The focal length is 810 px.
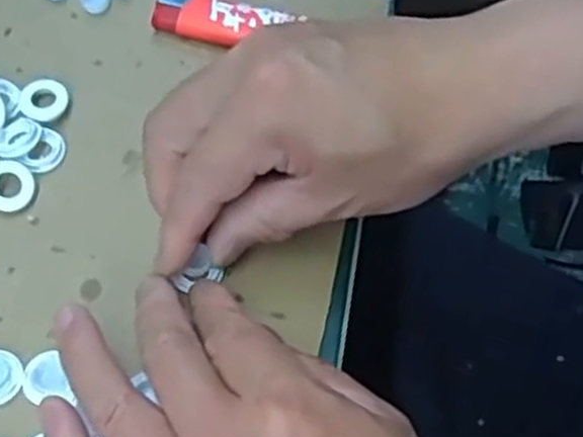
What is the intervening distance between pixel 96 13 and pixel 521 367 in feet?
1.025

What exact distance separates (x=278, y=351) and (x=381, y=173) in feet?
0.240

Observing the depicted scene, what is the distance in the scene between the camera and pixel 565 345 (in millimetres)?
496

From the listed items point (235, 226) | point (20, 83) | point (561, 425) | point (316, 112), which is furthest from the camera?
point (561, 425)

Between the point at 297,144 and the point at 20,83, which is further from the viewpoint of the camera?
the point at 20,83

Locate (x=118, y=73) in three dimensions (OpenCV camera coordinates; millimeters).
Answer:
(-84, -70, 390)

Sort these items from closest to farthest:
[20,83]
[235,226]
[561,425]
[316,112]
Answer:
[316,112] < [235,226] < [20,83] < [561,425]

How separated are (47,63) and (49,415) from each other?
186 millimetres

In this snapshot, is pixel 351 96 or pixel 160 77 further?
pixel 160 77

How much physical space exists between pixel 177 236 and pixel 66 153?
91 millimetres

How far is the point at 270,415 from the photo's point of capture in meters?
0.251

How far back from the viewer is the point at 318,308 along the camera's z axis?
33.5 cm

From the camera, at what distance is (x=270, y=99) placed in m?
0.281

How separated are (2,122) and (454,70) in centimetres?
20.5

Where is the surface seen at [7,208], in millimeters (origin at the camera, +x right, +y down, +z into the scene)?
(-125, -5, 346)

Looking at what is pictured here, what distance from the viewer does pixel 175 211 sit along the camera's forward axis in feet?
0.992

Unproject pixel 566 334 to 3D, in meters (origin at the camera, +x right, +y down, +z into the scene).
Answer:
(0.164, 0.070, 0.502)

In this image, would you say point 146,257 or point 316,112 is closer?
point 316,112

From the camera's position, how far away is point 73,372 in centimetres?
27.8

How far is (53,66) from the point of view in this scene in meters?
0.388

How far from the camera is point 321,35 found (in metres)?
0.290

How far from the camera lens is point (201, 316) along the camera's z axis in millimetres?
304

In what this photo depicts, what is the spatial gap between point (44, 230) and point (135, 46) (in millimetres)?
106
